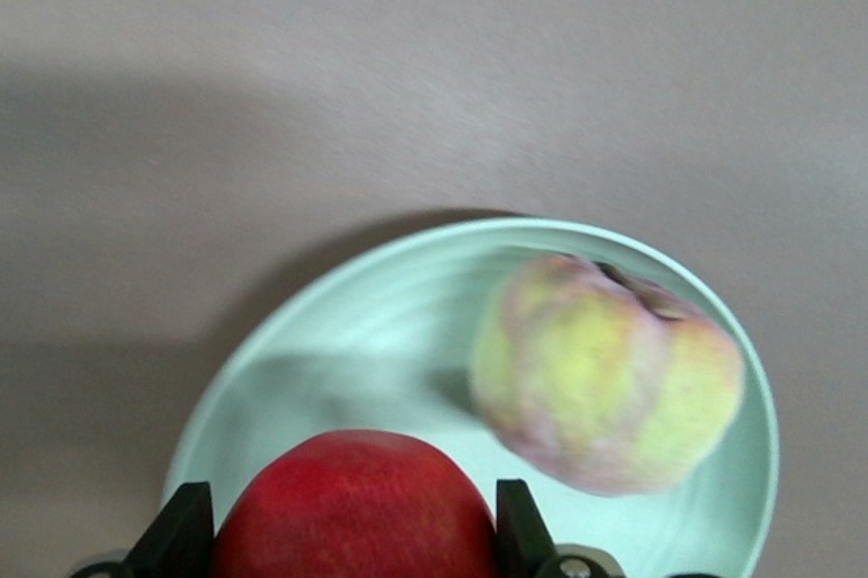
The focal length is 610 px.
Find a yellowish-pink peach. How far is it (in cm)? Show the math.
Position in the image: (610, 373)
Edges: (481, 319), (720, 439)
Size in pixels = √((720 - 481)² + (439 - 319)²) = 267 px
Physical size ≈ 7.1 cm
Distance = focal length × physical size / size in pixels = 610 × 7.1 / 267 = 16.2 cm
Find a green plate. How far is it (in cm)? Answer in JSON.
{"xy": [361, 340], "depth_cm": 20.0}
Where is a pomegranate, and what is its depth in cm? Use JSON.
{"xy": [361, 544], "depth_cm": 13.0}
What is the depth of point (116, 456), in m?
0.201
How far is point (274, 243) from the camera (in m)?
0.195
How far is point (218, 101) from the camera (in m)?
0.182
